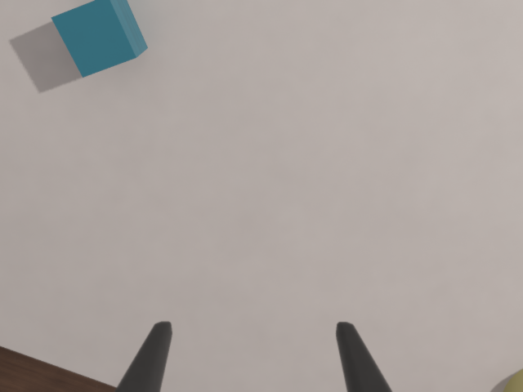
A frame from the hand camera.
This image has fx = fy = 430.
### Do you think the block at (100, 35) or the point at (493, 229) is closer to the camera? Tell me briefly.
the block at (100, 35)

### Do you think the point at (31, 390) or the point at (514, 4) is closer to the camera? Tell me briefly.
the point at (514, 4)

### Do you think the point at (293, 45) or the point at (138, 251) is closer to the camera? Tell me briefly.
the point at (293, 45)

